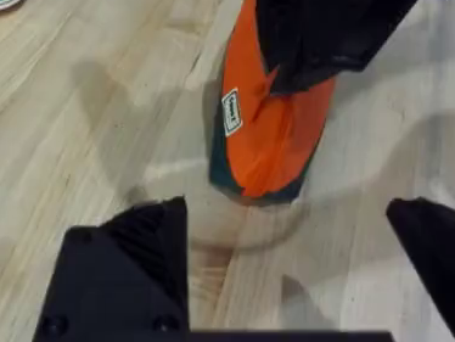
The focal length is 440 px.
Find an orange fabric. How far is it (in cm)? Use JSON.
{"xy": [271, 146], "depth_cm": 31.9}
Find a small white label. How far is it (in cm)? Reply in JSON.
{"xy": [234, 122], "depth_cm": 35.7}
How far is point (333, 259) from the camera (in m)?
0.354
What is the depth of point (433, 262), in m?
0.154
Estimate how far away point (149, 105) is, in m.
0.407
